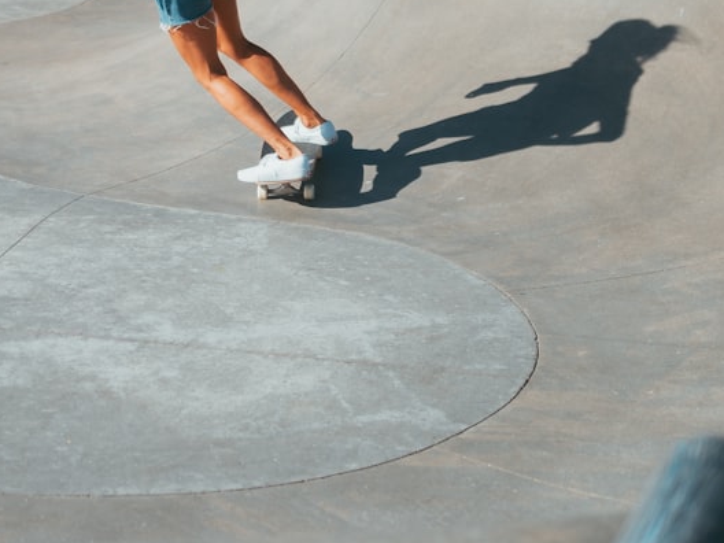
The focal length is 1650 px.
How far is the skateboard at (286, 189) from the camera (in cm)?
733.2
